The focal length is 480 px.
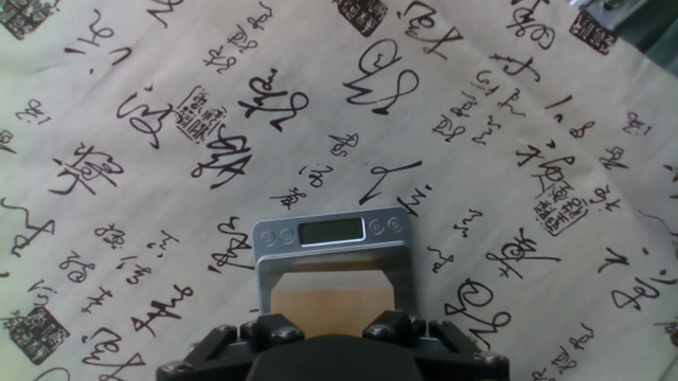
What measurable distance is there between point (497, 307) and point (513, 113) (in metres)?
0.128

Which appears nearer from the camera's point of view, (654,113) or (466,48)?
(466,48)

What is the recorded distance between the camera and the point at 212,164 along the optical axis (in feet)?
1.054

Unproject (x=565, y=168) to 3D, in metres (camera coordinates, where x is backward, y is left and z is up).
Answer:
(-0.307, -0.142, 0.011)

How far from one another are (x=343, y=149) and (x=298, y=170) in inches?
1.33

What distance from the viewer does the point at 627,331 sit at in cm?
31.8

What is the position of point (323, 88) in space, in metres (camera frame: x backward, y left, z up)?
(-0.323, 0.012, 0.066)

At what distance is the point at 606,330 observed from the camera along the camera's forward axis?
319 millimetres

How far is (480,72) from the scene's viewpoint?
11.64 inches

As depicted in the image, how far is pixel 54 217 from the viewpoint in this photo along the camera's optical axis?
0.318 metres

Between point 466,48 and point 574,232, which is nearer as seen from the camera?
point 466,48

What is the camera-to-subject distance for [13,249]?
0.317 metres

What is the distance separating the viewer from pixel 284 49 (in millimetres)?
323

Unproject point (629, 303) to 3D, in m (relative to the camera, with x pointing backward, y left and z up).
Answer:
(-0.316, -0.189, -0.077)

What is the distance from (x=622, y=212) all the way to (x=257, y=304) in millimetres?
242

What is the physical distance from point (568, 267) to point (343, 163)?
0.541 feet

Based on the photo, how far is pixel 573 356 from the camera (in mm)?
319

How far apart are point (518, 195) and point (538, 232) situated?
2.8 cm

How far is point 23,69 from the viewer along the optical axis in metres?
0.320

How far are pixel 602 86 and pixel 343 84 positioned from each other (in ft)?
0.575
